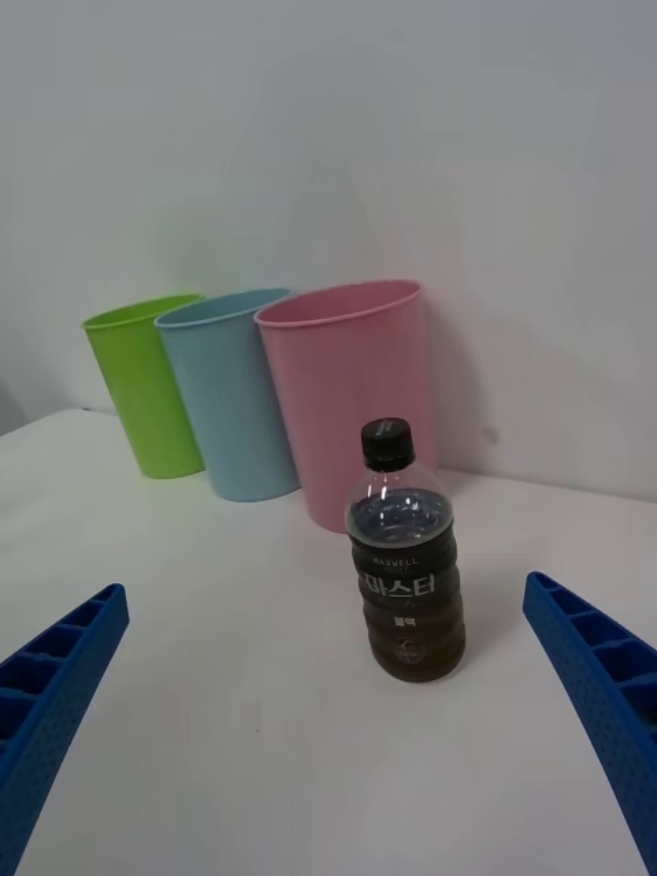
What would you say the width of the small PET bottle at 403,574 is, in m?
About 0.067 m.
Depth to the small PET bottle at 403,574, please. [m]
About 0.327 m.
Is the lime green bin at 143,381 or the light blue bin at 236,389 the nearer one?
The light blue bin.
